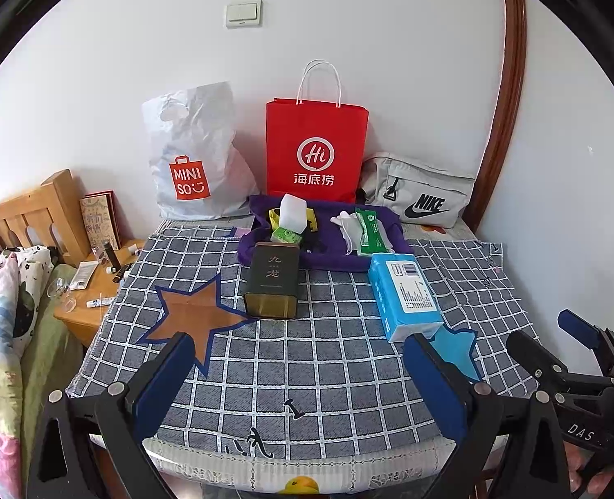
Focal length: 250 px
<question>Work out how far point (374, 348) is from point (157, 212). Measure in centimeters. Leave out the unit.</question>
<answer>76.9</answer>
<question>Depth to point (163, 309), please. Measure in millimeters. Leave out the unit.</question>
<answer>371</answer>
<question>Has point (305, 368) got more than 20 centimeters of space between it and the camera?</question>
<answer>yes</answer>
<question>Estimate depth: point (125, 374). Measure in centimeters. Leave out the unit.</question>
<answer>26.5</answer>
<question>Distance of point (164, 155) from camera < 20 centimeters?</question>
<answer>no</answer>
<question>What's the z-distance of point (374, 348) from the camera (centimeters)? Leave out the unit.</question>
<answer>35.8</answer>
